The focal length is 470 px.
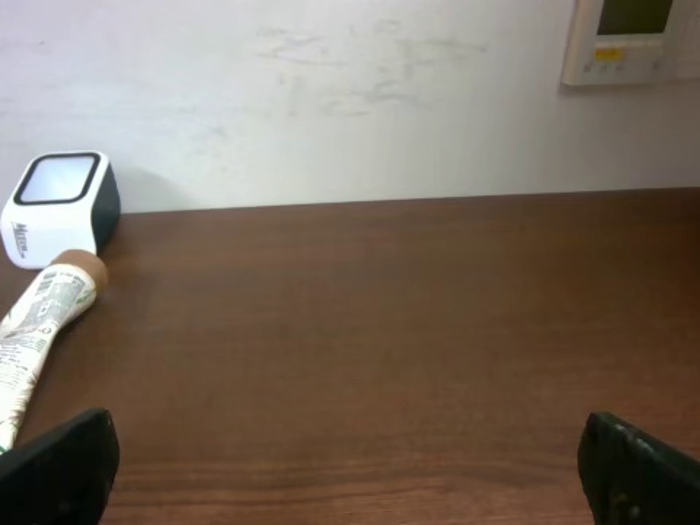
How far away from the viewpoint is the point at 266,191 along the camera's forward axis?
0.621 m

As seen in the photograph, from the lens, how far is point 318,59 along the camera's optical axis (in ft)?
1.775

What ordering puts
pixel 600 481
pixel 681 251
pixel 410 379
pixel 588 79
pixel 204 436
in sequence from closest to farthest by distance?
pixel 600 481 → pixel 204 436 → pixel 410 379 → pixel 681 251 → pixel 588 79

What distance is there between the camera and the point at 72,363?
0.366 m

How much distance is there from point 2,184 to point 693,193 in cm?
91.3

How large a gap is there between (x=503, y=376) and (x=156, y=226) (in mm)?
444

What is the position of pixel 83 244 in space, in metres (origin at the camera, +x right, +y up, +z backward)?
(-0.274, 0.019, -0.482)

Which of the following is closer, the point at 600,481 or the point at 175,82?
the point at 600,481

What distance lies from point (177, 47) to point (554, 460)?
0.533 m

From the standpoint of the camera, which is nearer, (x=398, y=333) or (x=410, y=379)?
(x=410, y=379)

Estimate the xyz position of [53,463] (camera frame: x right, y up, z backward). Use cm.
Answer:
(-4.8, -3.2, -7.5)

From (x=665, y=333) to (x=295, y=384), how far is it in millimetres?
305

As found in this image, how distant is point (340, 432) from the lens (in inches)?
12.04

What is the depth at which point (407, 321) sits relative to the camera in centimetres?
40.9

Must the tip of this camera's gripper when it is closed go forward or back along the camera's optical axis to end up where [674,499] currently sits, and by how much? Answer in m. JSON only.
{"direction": "back", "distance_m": 0.026}

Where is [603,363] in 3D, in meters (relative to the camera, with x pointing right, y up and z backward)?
(0.192, -0.077, -0.359)

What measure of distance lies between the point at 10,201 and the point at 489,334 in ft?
1.590

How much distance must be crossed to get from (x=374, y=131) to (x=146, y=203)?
30.9 cm

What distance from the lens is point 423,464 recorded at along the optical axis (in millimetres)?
284

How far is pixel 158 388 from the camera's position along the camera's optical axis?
13.48 inches

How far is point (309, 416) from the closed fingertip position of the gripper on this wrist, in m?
0.234

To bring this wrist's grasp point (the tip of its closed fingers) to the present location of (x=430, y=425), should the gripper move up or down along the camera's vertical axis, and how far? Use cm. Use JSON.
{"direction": "down", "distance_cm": 7.2}

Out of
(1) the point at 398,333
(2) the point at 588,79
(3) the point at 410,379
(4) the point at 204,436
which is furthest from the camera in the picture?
(2) the point at 588,79

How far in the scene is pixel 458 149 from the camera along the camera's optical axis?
614 millimetres

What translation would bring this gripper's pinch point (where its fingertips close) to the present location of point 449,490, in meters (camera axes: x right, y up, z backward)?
(0.058, -0.095, -0.174)

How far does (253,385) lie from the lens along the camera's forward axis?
0.344 metres

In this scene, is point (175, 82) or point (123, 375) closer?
point (123, 375)
